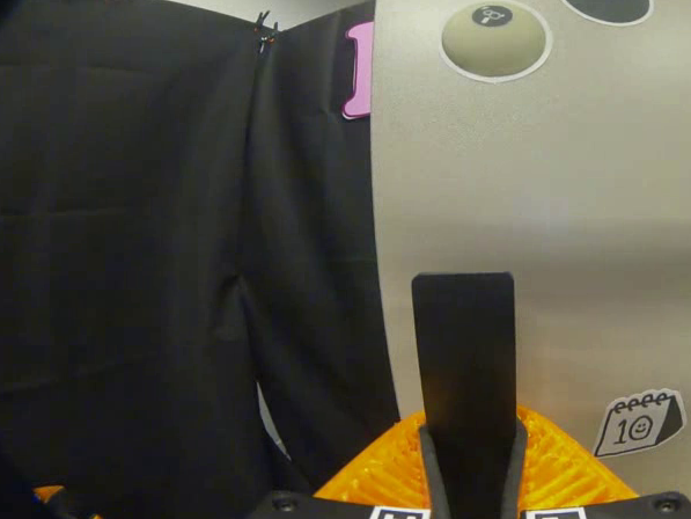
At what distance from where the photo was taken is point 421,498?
0.244ft

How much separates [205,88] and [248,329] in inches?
11.83

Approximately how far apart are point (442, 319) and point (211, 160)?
35.2cm

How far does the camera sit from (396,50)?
0.124 m

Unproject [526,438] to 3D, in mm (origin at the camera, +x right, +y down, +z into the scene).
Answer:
(52, 66, 94)

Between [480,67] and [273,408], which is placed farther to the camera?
[273,408]

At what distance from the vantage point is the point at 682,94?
79 millimetres

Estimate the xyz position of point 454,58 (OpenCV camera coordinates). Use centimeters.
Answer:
(3.4, -8.7, 11.7)

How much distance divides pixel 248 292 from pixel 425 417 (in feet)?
0.976

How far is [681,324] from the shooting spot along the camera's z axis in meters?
0.092

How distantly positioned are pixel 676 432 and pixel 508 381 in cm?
10.3

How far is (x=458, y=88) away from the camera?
0.117m

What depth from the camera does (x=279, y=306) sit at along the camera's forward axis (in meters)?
0.366

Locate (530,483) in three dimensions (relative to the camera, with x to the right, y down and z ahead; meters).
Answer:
(0.043, 0.071, 0.074)

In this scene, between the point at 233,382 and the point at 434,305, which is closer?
the point at 434,305

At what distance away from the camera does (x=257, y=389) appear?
346 millimetres

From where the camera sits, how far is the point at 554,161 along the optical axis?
0.349 feet

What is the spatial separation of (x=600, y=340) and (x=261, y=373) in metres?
0.321

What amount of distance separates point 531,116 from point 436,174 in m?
0.042

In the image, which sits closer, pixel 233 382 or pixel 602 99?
pixel 602 99

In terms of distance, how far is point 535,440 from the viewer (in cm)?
9.4
